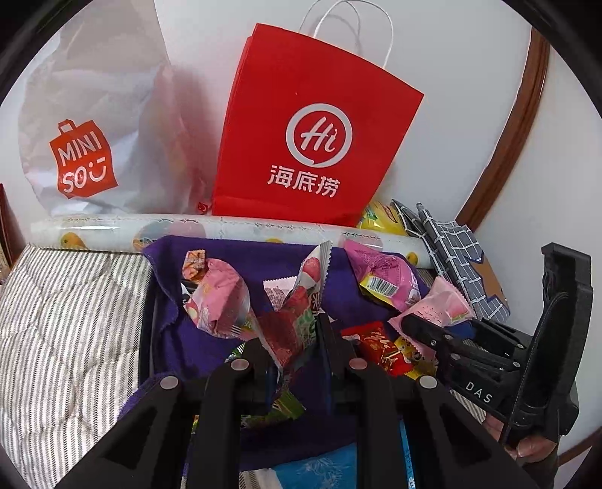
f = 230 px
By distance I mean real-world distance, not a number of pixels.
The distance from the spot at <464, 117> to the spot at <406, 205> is 28 centimeters.
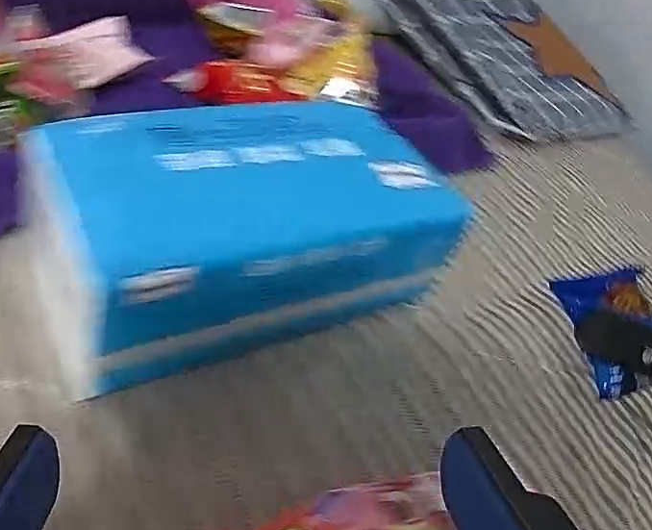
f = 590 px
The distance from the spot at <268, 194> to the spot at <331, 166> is 3 centimeters.
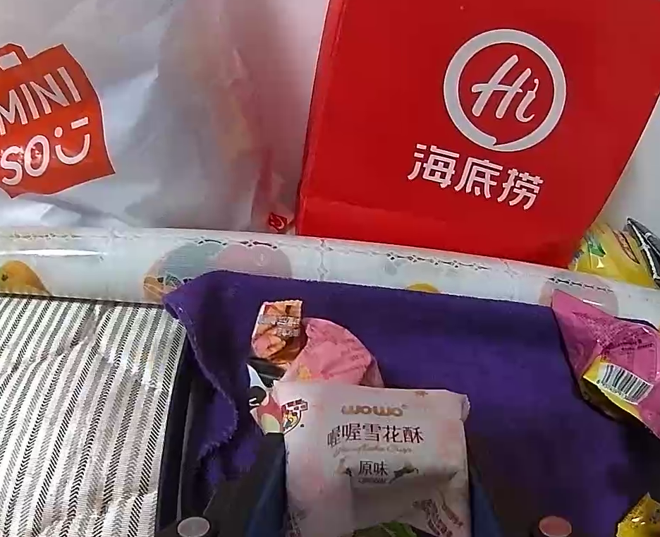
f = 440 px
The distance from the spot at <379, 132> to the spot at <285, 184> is 13 centimeters.
